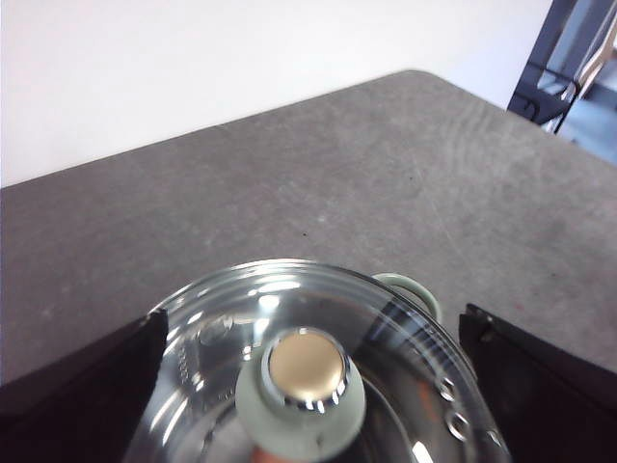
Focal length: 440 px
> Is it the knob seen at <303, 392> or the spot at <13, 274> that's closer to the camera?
the knob seen at <303, 392>
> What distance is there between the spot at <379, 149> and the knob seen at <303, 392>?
58.5 centimeters
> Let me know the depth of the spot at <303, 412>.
21.8 centimeters
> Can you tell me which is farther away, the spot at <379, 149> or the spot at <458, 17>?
the spot at <458, 17>
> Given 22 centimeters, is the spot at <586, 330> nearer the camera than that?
no
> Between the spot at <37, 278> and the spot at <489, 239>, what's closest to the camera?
the spot at <37, 278>
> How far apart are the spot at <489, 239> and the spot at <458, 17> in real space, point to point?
66.8 centimeters
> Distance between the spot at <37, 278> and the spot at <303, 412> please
40.4 centimeters
